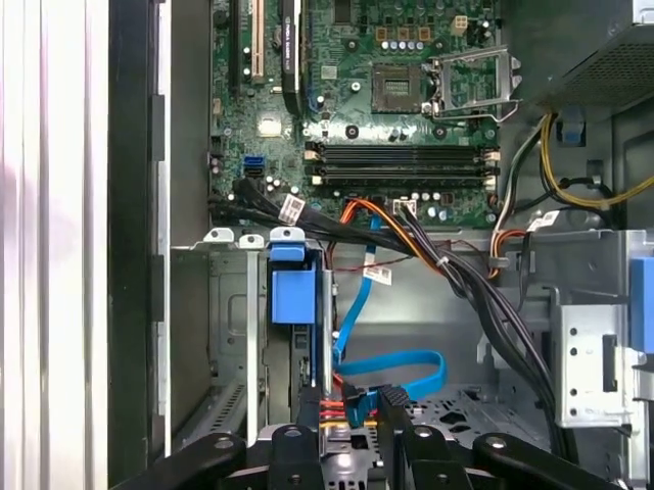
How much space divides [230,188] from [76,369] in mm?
215

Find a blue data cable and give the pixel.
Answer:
(402,358)

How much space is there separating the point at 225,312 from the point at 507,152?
28.6 centimetres

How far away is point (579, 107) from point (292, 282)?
284 millimetres

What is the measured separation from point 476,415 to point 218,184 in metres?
0.28

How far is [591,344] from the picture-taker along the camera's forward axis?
0.653ft

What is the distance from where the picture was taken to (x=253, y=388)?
20.5cm

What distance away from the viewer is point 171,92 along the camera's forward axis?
0.646ft

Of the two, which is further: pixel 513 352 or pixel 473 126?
pixel 473 126

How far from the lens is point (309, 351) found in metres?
0.21

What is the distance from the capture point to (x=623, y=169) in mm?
346

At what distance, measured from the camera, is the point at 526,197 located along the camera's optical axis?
355 millimetres

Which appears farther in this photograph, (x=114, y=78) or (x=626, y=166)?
(x=626, y=166)

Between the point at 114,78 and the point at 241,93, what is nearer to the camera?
the point at 114,78

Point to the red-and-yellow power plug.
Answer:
(336,413)

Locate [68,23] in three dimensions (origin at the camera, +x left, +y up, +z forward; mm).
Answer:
(233, 207, 364)

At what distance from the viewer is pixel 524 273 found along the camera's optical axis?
27.7 centimetres

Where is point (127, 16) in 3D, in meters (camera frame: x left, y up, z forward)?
(0.092, 0.109, 0.186)

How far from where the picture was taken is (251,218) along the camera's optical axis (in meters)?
0.29
